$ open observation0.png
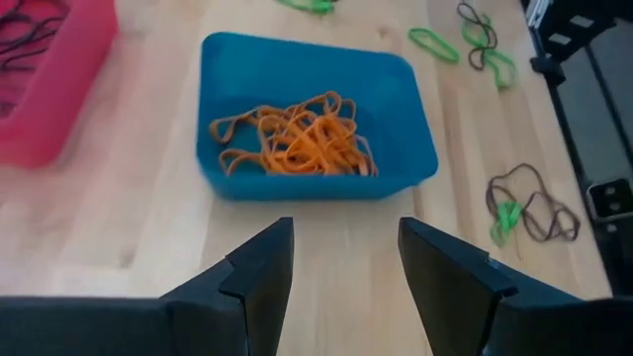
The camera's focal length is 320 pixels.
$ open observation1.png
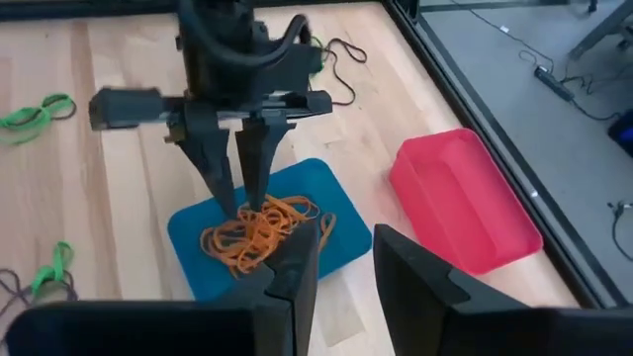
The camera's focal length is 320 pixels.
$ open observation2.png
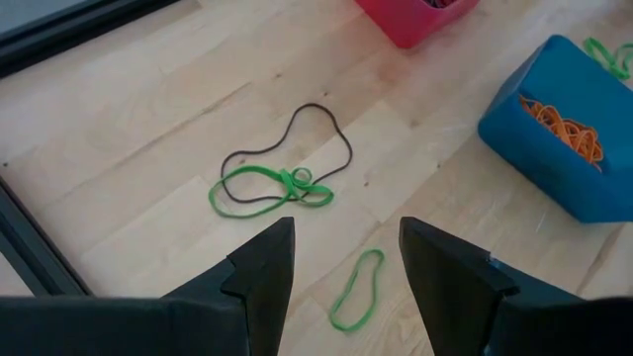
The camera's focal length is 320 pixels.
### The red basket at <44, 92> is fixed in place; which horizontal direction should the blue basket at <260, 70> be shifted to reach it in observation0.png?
Left.

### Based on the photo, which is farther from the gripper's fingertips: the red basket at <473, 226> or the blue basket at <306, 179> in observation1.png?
The red basket.

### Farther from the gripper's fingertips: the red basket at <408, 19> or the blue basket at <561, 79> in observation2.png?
The blue basket.

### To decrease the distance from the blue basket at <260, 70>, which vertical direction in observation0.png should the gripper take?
Up.

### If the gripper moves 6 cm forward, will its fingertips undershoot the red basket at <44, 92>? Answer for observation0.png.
Yes.

